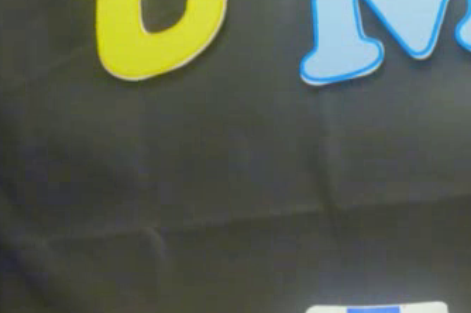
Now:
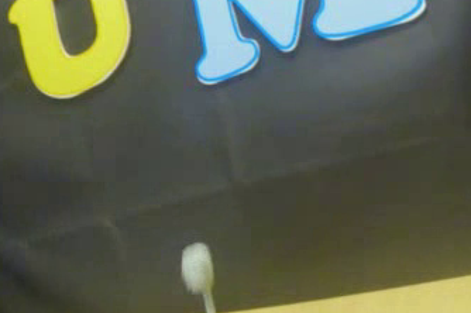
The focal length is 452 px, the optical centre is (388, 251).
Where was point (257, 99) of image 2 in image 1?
[372, 109]
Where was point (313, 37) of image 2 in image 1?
[454, 46]
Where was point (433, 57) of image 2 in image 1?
out of view
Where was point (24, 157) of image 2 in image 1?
[70, 140]
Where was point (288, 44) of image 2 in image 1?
[422, 50]
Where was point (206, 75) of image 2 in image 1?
[313, 74]
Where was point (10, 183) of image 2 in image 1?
[47, 168]
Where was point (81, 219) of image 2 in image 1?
[121, 223]
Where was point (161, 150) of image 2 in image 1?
[238, 155]
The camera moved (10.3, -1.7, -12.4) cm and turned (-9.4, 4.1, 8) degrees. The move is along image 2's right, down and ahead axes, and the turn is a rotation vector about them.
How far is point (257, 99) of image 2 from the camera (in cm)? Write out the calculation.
In image 1: (372, 109)
Lens distortion: too large to triangulate
Estimated depth ≈ 59.8 cm
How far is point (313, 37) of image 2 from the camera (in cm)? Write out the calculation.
In image 1: (454, 46)
Lens distortion: too large to triangulate
Estimated depth ≈ 54.8 cm
